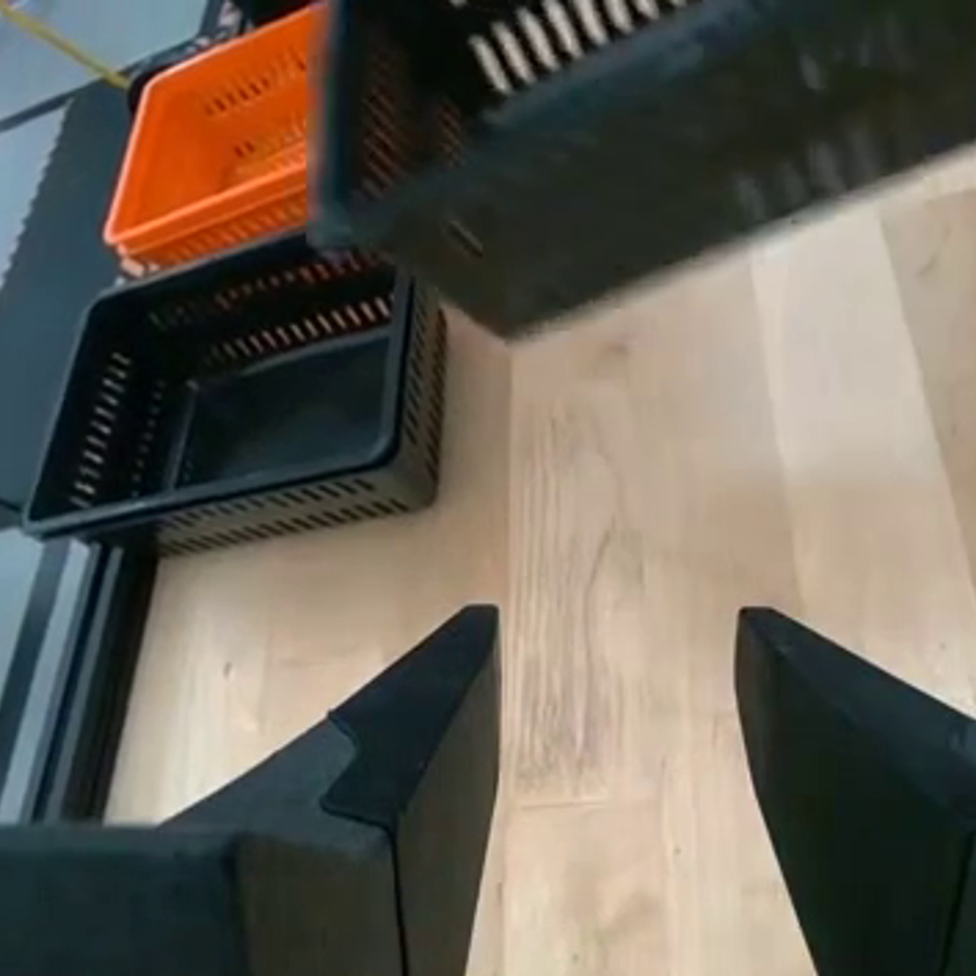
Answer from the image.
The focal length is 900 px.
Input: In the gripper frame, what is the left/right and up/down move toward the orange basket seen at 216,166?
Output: 17.7 centimeters to the left, 6.3 centimeters up
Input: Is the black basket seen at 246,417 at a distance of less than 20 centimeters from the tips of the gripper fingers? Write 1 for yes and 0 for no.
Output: 0
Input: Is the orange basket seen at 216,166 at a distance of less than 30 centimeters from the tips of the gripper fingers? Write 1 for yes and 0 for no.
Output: 0
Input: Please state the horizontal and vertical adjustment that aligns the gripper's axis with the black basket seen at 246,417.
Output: 13.6 centimeters to the left, 4.1 centimeters down
